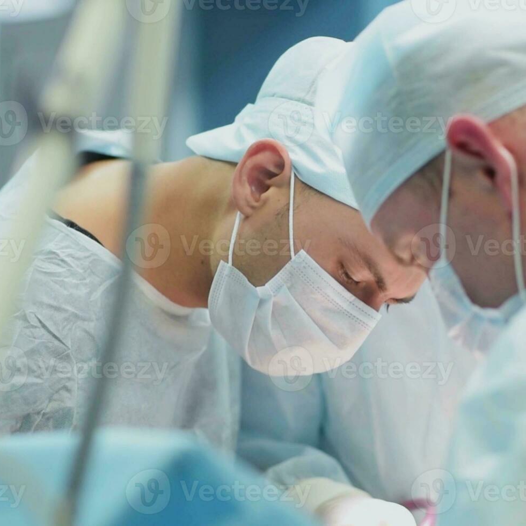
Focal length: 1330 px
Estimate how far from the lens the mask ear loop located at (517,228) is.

864 mm.

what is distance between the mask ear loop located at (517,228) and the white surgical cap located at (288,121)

432 mm.

